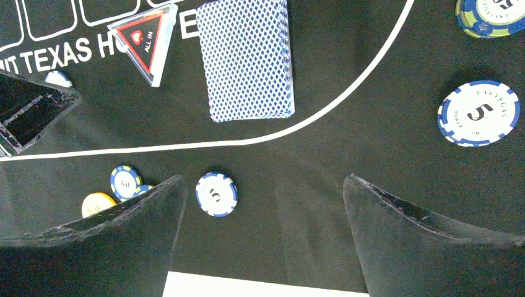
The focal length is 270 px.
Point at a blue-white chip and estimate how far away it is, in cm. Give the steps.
Position in the image: (215, 189)
Edges: (216, 172), (216, 216)
Apparent size = 216 - 172 = 44 px
Real size ~ 4.1 cm
Depth = focal length * real size / apparent size = 270 * 4.1 / 44 = 25.2 cm
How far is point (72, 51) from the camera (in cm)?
26.9
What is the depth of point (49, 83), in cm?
23.5
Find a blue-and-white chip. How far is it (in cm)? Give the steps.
Position in the image: (478, 111)
Edges: (478, 80), (478, 146)
Apparent size = 146 - 80 = 66 px
Real size ~ 4.1 cm
Depth = focal length * real size / apparent size = 270 * 4.1 / 66 = 16.8 cm
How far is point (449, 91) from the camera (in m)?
0.18
